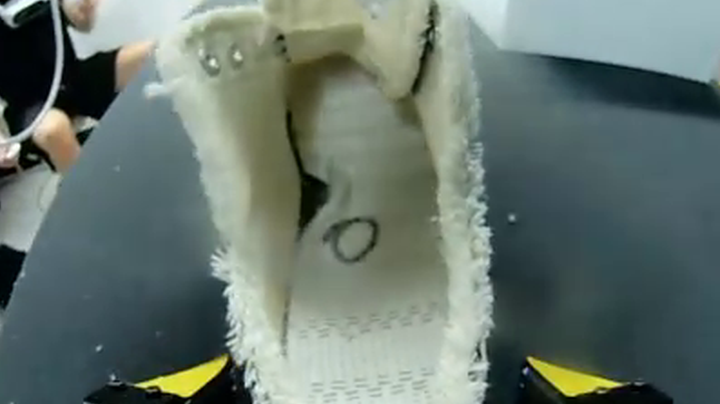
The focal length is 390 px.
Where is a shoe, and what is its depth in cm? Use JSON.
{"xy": [347, 203], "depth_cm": 17.0}
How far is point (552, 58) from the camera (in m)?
0.30
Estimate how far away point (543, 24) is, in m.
0.28
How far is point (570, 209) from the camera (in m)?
0.18
